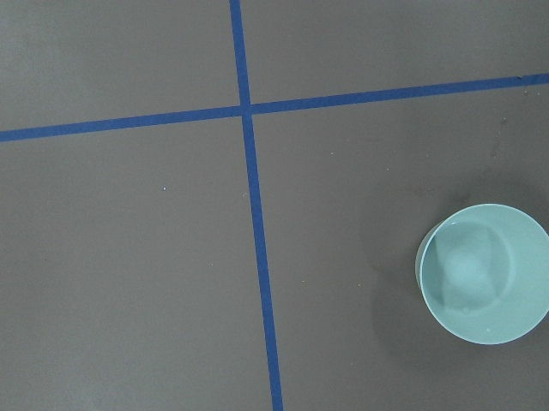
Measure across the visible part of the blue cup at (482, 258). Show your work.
Actual size ≈ 12.2 cm
Opposite edges: (482, 205), (482, 343)
Size in the image = 343 - 205 = 138 px
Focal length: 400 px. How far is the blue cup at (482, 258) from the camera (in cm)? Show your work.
Depth = focal length · actual size / size in the image = 400 · 12.2 / 138 = 35.4 cm
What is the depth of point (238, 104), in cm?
38.8
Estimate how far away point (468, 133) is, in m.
0.388
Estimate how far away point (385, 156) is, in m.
0.388
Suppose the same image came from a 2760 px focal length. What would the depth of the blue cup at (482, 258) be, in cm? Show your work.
Depth = focal length · actual size / size in the image = 2760 · 12.2 / 138 = 244.0 cm
